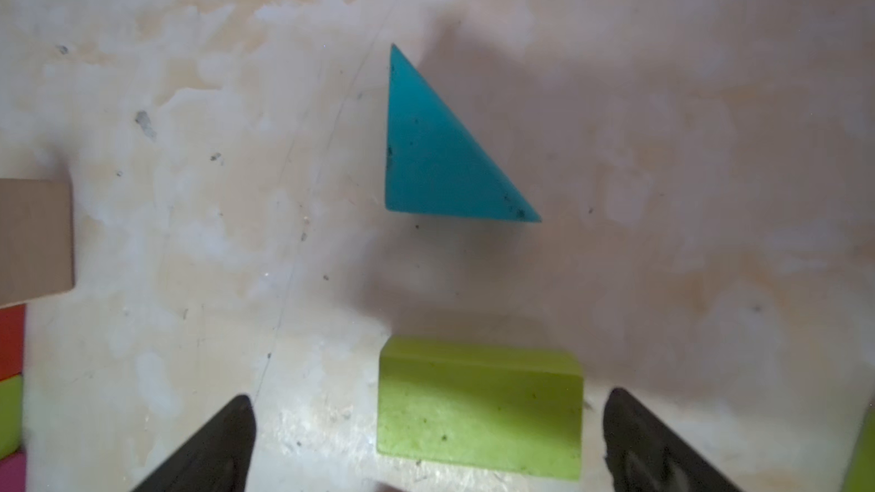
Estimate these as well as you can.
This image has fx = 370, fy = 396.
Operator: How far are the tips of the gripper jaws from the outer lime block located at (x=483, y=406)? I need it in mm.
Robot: 23mm
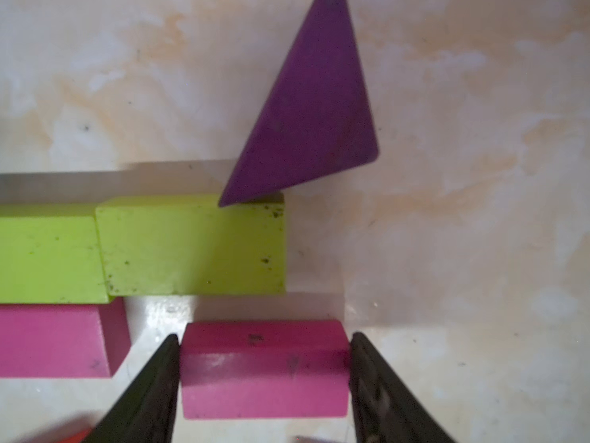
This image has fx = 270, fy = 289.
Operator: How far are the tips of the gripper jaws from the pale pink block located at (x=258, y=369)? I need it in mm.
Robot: 5mm
